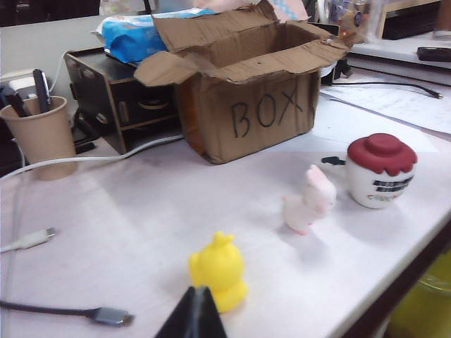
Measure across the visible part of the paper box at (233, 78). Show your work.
Actual size ≈ 23.5 cm
Opposite edges: (168, 48), (313, 116)
Size in the image = √((313 - 168)² + (116 - 48)²) = 160 px
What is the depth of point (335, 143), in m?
0.476
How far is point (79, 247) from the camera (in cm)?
31.6
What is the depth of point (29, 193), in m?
0.400
